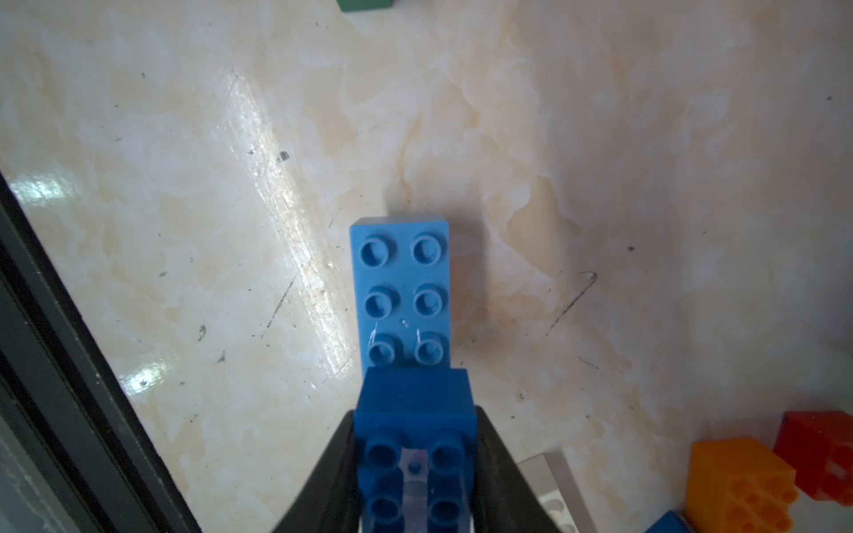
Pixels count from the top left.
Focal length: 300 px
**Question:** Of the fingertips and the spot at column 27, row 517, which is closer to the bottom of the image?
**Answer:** the spot at column 27, row 517

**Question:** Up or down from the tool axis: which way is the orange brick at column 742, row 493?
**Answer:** down

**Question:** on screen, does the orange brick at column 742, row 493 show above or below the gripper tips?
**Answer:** below

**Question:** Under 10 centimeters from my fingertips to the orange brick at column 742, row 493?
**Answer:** no

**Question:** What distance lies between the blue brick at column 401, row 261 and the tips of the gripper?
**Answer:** about 5.0 centimeters

